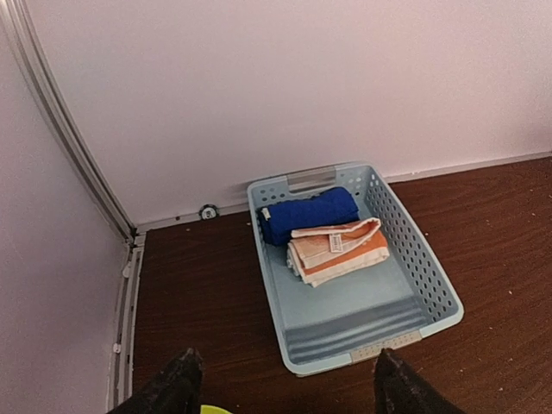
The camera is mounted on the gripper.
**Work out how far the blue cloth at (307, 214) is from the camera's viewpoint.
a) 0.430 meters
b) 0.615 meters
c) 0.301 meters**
a) 0.430 meters

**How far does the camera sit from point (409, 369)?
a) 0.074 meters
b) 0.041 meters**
a) 0.074 meters

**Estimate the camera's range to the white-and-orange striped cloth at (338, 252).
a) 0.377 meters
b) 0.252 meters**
a) 0.377 meters

